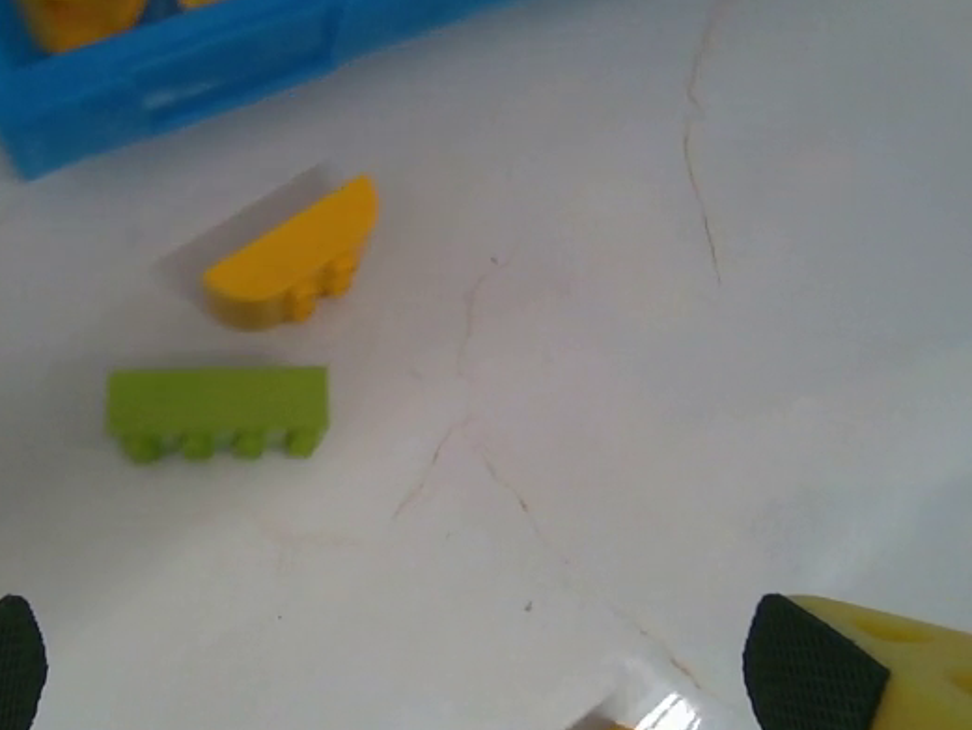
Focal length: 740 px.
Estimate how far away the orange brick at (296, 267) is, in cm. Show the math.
Actual size ≈ 6.0 cm
Opposite edges: (218, 316), (375, 219)
Size in the image = sqrt((375 - 218)^2 + (316 - 219)^2) = 185 px
Depth = focal length * actual size / size in the image = 740 * 6.0 / 185 = 24.0 cm
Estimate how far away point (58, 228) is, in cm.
24.9
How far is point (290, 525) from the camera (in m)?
0.235
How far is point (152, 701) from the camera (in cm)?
21.5
